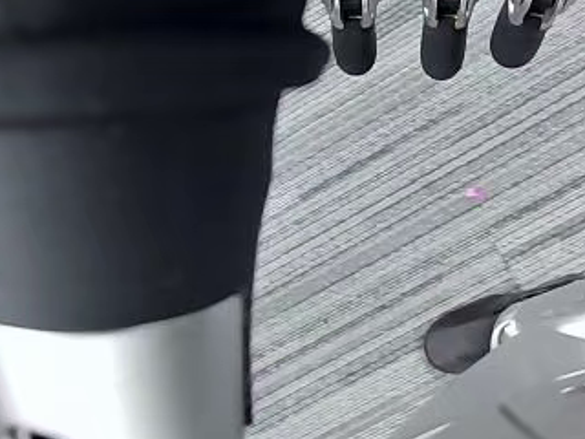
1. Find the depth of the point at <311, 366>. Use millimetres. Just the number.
642
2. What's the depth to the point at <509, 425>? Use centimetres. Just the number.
15.0
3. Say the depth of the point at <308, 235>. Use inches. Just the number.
25.7
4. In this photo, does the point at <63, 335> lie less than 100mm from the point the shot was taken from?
yes
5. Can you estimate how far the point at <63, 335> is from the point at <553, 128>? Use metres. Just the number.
0.607
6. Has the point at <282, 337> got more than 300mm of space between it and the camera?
yes
